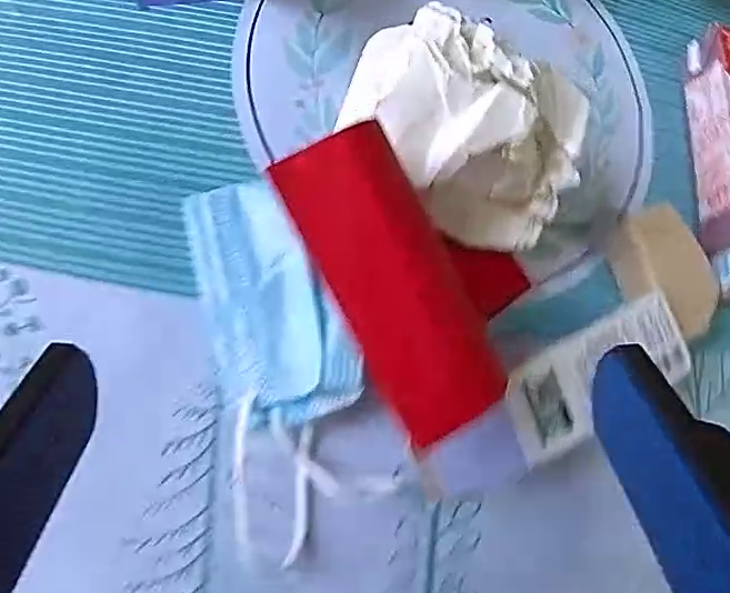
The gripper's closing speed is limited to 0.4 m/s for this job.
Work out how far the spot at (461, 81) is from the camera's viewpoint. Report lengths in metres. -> 0.211
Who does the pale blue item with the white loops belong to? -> Can't tell from the photo.
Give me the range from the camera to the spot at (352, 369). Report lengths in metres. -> 0.229
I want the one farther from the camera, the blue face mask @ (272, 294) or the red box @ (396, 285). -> blue face mask
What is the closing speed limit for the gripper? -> The gripper's closing speed limit is 0.4 m/s.
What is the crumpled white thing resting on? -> It is resting on the round, leaf-patterned area of the table covering.
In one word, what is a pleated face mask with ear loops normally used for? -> Protection
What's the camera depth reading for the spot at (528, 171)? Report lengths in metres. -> 0.232
